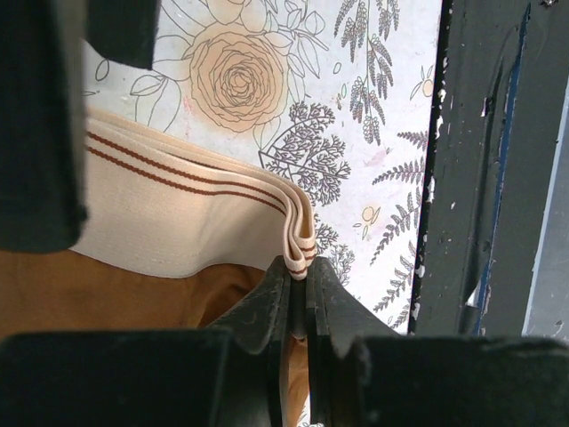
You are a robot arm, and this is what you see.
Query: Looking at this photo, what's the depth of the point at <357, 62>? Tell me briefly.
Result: Approximately 173 mm.
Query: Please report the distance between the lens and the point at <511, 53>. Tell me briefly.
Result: Roughly 217 mm.
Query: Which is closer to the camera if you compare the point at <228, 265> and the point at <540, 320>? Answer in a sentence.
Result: The point at <228, 265> is nearer the lens.
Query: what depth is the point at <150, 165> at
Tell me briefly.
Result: About 134 mm from the camera.
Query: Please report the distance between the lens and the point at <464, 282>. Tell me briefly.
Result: Looks like 241 mm.
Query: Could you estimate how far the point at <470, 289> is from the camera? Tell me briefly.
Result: Close to 245 mm.
